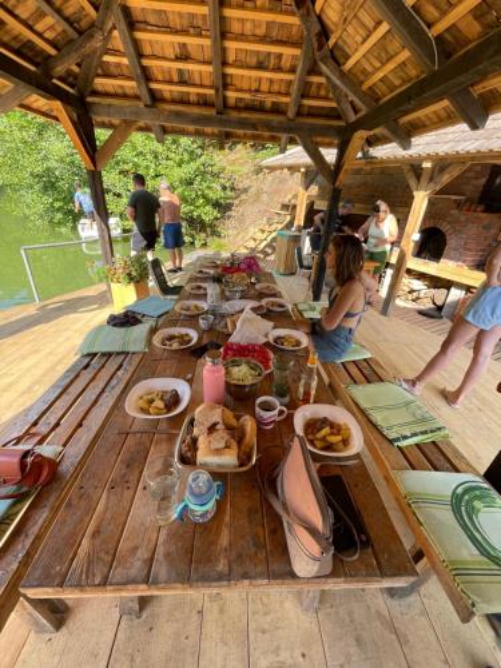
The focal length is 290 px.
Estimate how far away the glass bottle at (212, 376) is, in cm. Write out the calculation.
Edges: (213, 349), (213, 403)
Real span ≈ 23.9 cm
Span in the image = 403 - 349 = 54 px
Distance from the camera = focal length × real span / span in the image = 290 × 23.9 / 54 = 128.4 cm
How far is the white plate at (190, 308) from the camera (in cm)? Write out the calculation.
Edges: (173, 308), (207, 308)
Real span ≈ 30.0 cm
Span in the image = 207 - 173 = 34 px
Distance from the camera = focal length × real span / span in the image = 290 × 30.0 / 34 = 255.9 cm
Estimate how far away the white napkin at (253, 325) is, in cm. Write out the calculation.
Edges: (251, 306), (232, 342)
Real span ≈ 26.2 cm
Span in the image = √((251 - 232)² + (342 - 306)²) = 41 px
Distance from the camera = focal length × real span / span in the image = 290 × 26.2 / 41 = 185.3 cm
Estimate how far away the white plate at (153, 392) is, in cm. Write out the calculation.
Edges: (125, 398), (190, 398)
Real span ≈ 32.5 cm
Span in the image = 190 - 125 = 65 px
Distance from the camera = focal length × real span / span in the image = 290 × 32.5 / 65 = 145.0 cm
